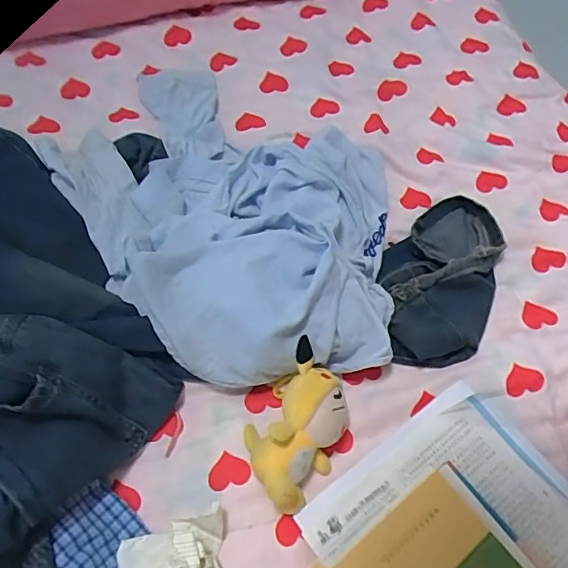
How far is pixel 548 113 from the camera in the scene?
2.289 feet

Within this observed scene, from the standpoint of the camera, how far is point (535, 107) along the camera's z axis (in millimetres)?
701

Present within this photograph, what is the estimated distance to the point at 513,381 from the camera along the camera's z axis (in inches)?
20.79

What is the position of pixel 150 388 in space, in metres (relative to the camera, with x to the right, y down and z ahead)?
(-0.124, 0.097, 0.489)

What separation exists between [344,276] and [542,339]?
22.2cm

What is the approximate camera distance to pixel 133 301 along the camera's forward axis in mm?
516

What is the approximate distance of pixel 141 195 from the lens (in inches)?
22.78

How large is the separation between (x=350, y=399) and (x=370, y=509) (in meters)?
0.104

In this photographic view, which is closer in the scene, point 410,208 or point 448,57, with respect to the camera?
point 410,208

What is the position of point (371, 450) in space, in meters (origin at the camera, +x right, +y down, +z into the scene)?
(0.083, 0.157, 0.496)

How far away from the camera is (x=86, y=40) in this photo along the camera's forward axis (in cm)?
72.9

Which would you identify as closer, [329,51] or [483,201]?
[483,201]

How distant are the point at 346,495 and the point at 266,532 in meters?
0.078

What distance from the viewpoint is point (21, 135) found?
2.072 ft

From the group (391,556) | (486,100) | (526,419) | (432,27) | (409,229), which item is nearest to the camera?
(391,556)

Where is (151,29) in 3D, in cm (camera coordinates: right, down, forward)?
(-18.6, -35.8, 73.8)

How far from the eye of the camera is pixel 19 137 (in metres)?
0.619

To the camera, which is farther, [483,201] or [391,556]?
[483,201]

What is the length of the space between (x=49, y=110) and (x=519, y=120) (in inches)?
24.64

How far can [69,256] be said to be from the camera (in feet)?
1.792

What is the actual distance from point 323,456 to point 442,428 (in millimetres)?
116

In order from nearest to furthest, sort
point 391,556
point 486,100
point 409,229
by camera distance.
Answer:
point 391,556 → point 409,229 → point 486,100

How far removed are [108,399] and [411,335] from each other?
0.955 feet
